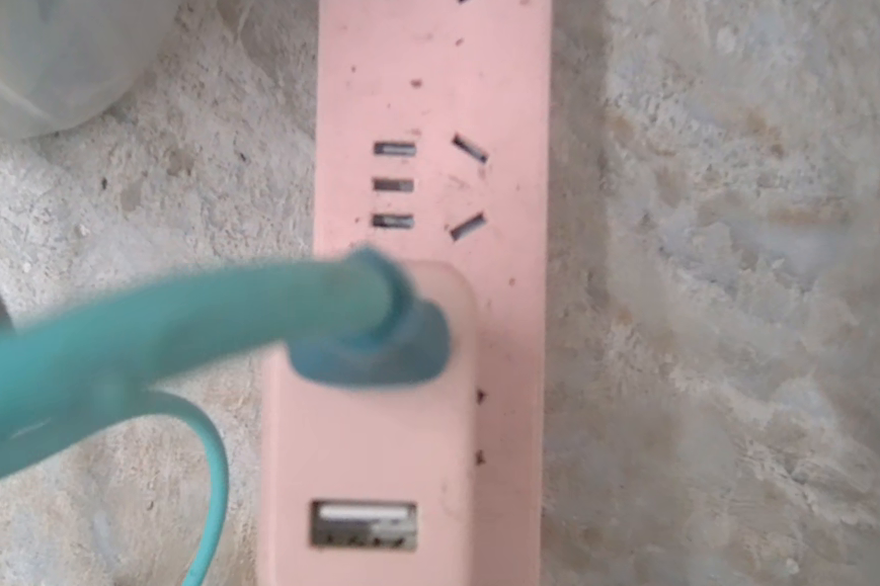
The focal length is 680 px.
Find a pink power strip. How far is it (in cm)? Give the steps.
Position in the image: (431, 132)
Edges: (315, 202), (546, 207)
Apparent size = √((546 − 315)² + (207 − 202)²) = 231 px
Physical size ≈ 4.5 cm
Distance = focal length × physical size ÷ apparent size = 680 × 4.5 ÷ 231 = 13.2 cm
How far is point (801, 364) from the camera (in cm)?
16.1
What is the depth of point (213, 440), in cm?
15.1
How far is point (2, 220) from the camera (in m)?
0.157
